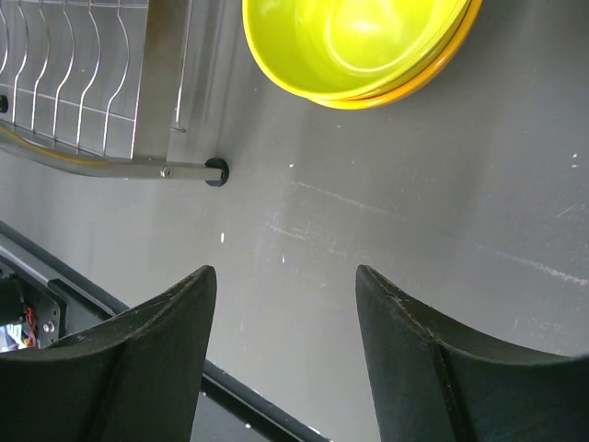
Of the pair pixel (404,336) and the orange bowl at (433,74), the one farther out is the orange bowl at (433,74).
The camera sees pixel (324,38) at a depth of 21 cm.
The scene depth at pixel (121,277) is 39 cm.
The range from the camera to pixel (398,28) is 20 cm.
The scene depth at pixel (582,128) is 18 cm.
Along the camera's viewing axis, pixel (374,83) is 15 cm out.
The 3D distance between the orange bowl at (433,74) and pixel (121,277) comes to 36 cm.
